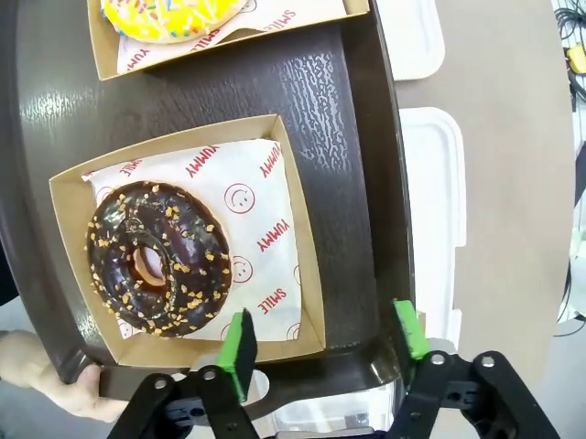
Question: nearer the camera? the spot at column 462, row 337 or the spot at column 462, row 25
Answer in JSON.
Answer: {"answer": "spot at column 462, row 25"}

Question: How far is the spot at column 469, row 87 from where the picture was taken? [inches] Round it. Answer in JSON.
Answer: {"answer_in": 15}

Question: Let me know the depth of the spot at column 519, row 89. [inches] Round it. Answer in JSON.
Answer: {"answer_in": 14}

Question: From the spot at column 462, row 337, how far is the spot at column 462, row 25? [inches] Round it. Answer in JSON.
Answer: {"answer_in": 18}

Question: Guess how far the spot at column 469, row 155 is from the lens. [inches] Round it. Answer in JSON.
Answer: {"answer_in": 15}

